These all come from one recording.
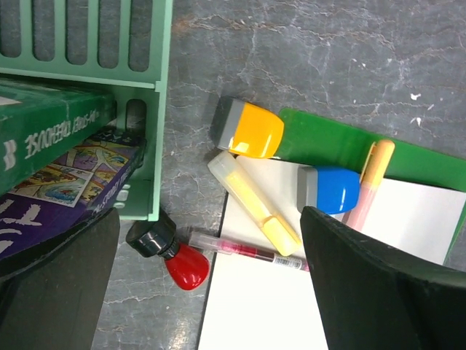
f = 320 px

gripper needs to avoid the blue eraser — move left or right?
left
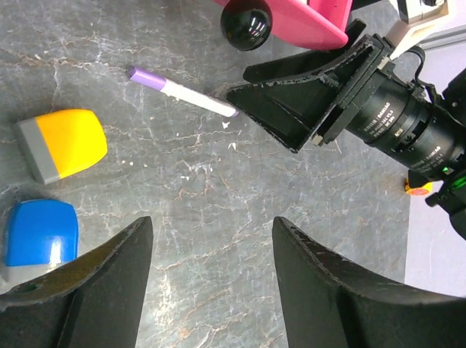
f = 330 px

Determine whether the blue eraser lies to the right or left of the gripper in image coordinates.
left
